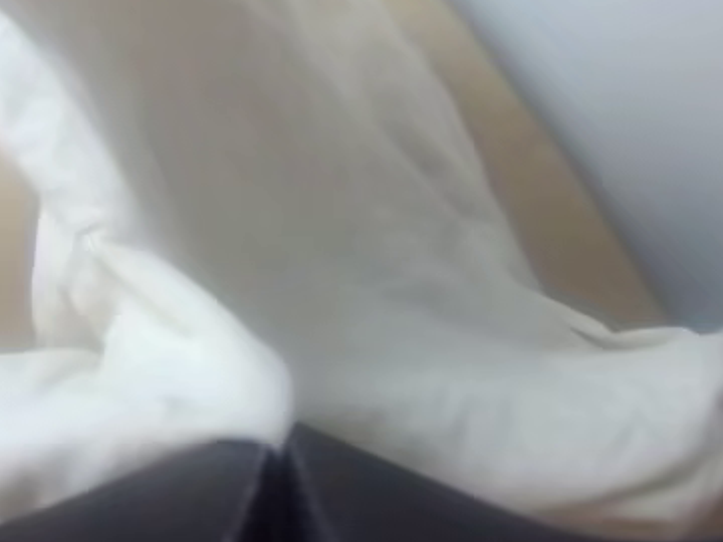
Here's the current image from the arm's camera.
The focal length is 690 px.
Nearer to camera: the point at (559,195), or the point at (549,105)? the point at (559,195)
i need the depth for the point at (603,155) 63.7 cm
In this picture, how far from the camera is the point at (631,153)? 61.0 cm
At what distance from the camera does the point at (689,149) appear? 55.8 cm
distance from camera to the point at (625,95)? 59.1 cm
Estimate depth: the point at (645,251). 63.5 cm
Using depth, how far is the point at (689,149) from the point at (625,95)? 7.9 cm
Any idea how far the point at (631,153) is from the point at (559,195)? 13.6 cm
